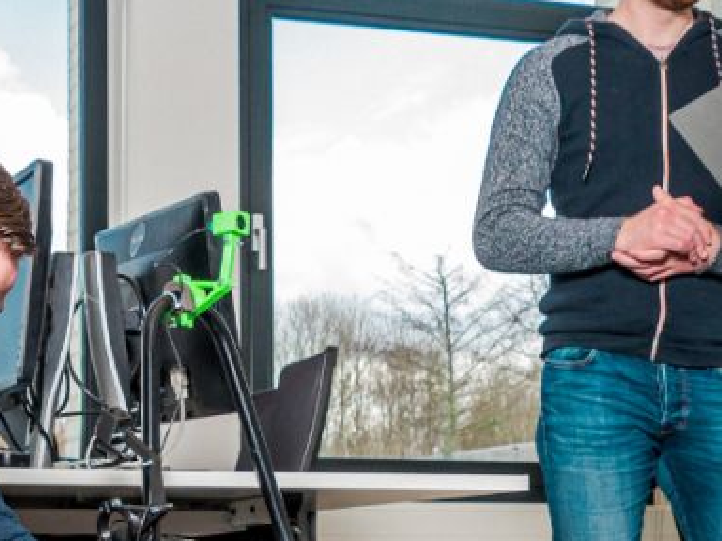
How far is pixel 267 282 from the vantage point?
590cm

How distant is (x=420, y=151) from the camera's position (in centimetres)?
611

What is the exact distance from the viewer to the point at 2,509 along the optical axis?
221 centimetres

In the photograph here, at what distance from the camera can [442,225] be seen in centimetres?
613

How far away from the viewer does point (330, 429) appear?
600cm

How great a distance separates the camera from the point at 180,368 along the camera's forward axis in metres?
3.31

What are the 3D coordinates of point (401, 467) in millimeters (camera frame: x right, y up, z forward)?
(114, -559, 5907)

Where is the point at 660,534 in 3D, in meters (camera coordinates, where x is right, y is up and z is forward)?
(0.83, -0.73, 5.78)

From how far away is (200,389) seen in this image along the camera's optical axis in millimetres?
3385

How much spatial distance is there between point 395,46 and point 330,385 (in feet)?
8.62

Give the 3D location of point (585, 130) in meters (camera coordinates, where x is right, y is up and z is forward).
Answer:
(0.30, 0.19, 2.84)

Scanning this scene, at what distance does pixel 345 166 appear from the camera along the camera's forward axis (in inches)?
238

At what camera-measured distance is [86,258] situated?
11.2 ft
